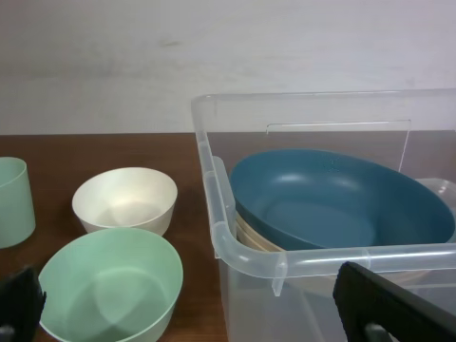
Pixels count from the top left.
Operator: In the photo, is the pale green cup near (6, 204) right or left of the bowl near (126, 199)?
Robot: Left
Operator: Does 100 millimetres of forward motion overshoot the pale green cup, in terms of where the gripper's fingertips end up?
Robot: No
